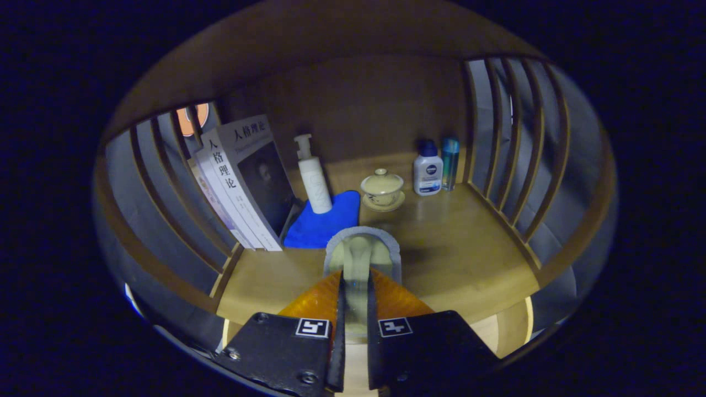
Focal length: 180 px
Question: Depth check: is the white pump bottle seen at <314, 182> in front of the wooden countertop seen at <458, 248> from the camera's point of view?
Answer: Nope

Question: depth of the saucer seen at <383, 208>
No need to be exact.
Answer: 34 cm

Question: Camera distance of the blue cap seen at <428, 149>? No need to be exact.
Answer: 31 cm

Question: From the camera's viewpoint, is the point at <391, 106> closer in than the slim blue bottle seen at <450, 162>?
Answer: Yep

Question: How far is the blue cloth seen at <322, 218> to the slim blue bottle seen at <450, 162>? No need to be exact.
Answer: 29 cm

